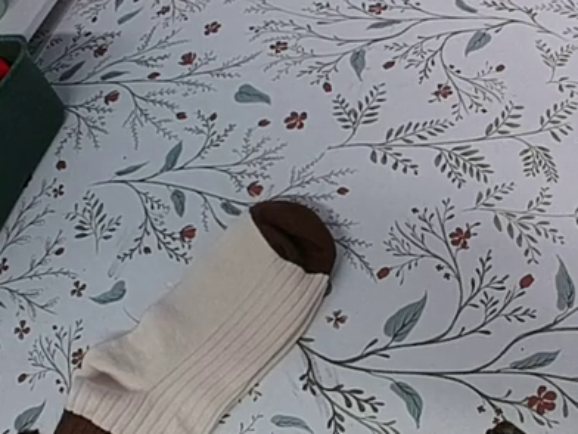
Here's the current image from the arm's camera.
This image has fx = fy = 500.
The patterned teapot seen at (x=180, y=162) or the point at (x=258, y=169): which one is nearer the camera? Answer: I don't see any patterned teapot in this image.
Measure the point at (x=68, y=205) to the point at (x=24, y=245), straight line. (Unit: cm) Round it. Answer: Around 5 cm.
What's the depth to the point at (x=71, y=98) (cm)? Round it. Answer: I'd estimate 42 cm.
